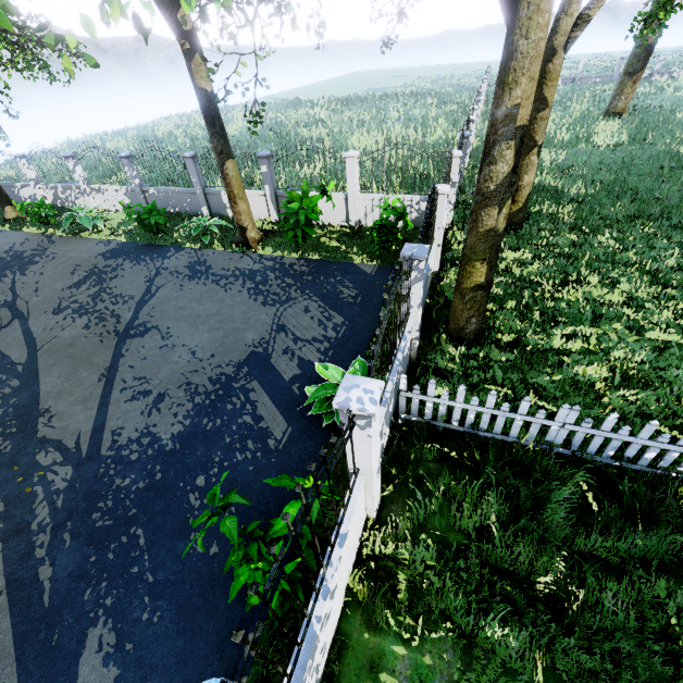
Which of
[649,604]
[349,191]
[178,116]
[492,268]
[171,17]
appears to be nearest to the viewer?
[649,604]

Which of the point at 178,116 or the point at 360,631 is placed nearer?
the point at 360,631

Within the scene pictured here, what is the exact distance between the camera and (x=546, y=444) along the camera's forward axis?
214 inches

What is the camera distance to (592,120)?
2026 centimetres

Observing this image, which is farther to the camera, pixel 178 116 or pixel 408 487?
pixel 178 116

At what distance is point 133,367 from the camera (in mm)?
8024

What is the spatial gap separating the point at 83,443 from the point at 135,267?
7478mm

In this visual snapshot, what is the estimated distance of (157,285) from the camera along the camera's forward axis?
35.8 feet

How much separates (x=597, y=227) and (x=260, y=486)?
11.7 meters

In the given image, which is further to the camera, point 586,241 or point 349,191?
point 349,191

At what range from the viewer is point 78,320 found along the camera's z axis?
9716 mm

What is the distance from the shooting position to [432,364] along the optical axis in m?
6.85

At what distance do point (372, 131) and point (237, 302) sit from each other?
17877 mm

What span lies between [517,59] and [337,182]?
13.3 meters

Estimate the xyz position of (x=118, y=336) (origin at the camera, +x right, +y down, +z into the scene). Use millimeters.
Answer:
(-5760, -126, 8986)

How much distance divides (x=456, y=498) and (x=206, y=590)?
366 cm

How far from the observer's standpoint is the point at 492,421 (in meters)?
6.22

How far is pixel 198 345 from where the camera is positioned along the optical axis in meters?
8.45

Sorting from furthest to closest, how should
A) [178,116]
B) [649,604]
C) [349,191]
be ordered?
[178,116] → [349,191] → [649,604]

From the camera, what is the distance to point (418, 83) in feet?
161

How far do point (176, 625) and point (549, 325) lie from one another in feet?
26.8

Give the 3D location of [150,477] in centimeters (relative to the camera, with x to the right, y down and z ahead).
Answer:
(-319, 228, 584)

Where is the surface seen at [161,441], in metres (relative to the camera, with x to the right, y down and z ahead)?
(-3.30, 1.82, 6.39)
